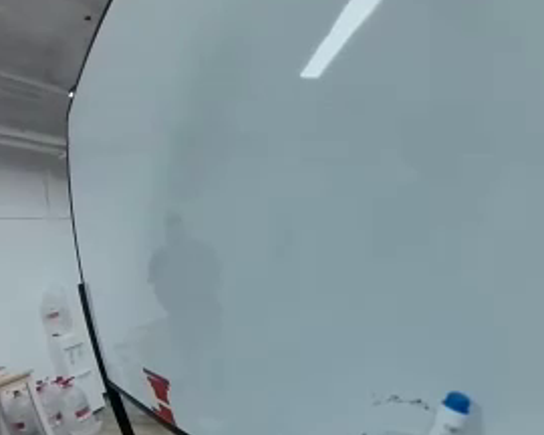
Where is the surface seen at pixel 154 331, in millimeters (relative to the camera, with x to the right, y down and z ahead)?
(-193, 172, 456)

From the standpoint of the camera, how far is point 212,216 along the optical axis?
0.302 m

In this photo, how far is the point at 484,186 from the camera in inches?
4.92

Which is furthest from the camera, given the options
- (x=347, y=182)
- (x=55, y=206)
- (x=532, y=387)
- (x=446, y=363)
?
(x=55, y=206)

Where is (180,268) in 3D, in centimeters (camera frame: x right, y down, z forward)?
(-11.1, 5.9, 36.2)

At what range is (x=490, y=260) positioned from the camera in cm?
12.1

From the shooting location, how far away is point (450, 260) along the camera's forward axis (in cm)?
13.6

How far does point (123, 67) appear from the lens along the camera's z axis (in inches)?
20.27

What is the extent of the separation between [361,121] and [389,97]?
0.022m

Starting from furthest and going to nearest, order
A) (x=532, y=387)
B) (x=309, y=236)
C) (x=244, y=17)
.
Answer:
(x=244, y=17), (x=309, y=236), (x=532, y=387)

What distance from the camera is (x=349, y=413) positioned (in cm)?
18.2

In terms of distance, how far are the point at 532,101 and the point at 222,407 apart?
394 mm

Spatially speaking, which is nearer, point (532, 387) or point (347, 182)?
point (532, 387)

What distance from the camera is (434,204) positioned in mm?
144

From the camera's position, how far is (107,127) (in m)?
0.584

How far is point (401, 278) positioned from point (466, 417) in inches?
3.49

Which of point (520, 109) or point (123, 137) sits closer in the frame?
point (520, 109)

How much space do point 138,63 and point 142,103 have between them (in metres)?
0.080

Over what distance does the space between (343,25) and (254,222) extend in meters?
0.157

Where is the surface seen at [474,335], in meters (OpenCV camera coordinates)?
(0.103, 0.057, 0.124)

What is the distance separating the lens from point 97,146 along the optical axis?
25.54 inches

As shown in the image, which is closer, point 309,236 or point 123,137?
point 309,236

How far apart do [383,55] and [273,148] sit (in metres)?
0.103
